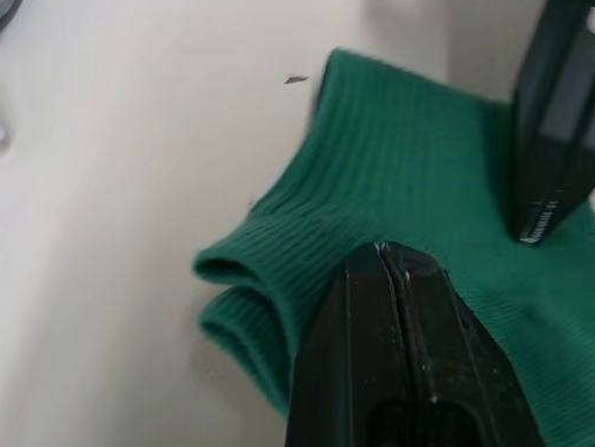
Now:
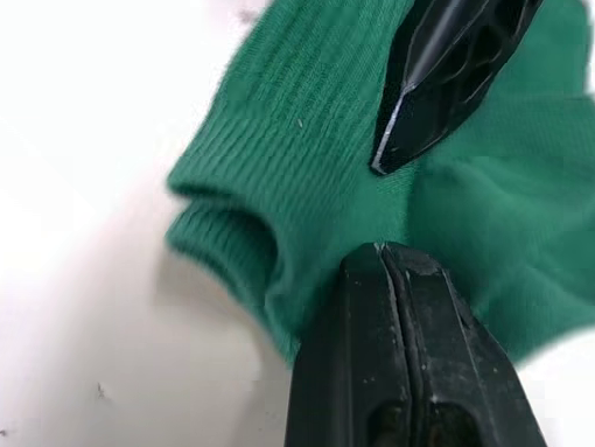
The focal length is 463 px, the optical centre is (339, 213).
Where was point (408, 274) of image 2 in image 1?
on the gripper
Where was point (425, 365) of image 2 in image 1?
on the gripper
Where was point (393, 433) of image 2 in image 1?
on the gripper
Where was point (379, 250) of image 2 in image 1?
on the gripper
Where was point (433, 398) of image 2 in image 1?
on the gripper
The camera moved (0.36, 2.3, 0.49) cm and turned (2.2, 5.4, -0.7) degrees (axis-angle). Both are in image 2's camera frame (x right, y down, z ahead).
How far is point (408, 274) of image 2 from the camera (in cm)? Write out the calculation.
In image 1: it moves with the camera, so can't triangulate
Depth by eye ≈ 7.2 cm
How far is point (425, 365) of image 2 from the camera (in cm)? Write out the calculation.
In image 1: it moves with the camera, so can't triangulate
Depth by eye ≈ 5.9 cm
